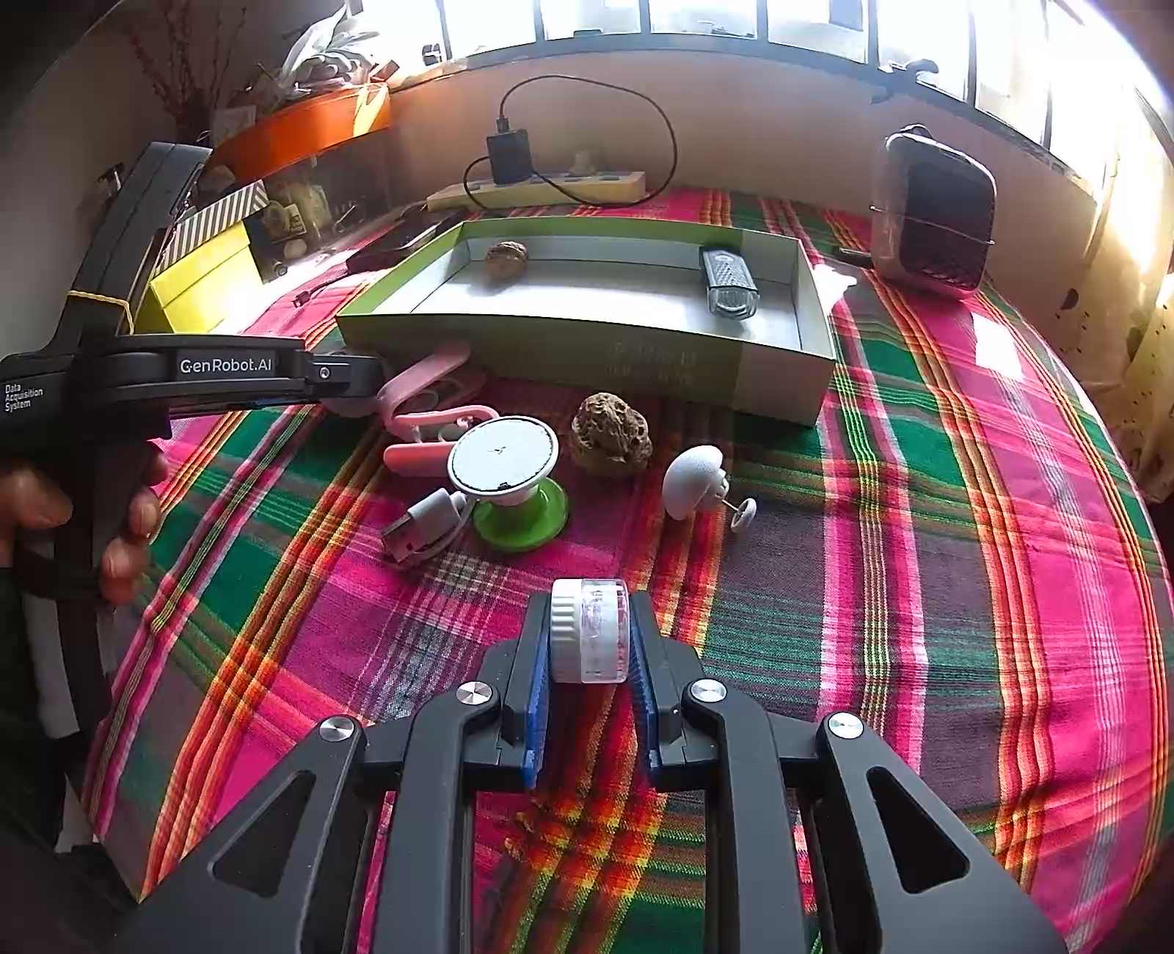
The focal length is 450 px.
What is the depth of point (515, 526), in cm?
14.6
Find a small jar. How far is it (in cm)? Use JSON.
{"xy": [589, 630], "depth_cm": 10.2}
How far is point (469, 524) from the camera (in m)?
0.155
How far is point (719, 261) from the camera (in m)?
0.232
